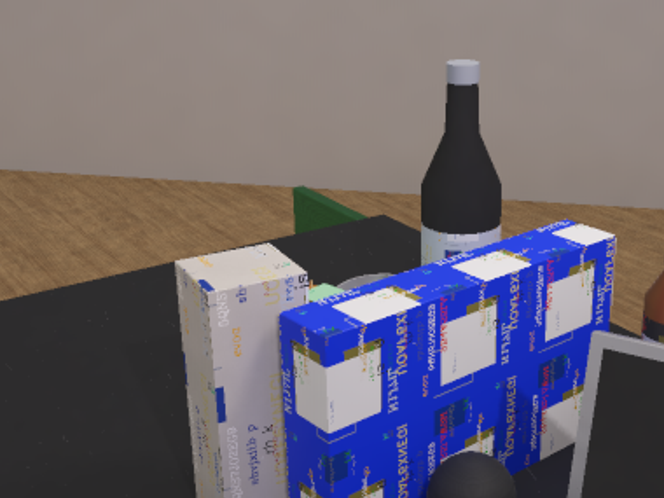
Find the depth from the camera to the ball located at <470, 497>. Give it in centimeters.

74.9 cm

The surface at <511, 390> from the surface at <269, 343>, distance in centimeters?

20.7 cm

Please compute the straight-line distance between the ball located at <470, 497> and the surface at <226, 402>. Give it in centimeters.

18.5 cm

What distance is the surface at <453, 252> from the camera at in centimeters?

97.9 cm

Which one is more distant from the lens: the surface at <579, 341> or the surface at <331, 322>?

the surface at <579, 341>

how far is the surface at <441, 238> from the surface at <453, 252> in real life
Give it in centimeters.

1.7 cm

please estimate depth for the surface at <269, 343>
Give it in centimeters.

75.3 cm

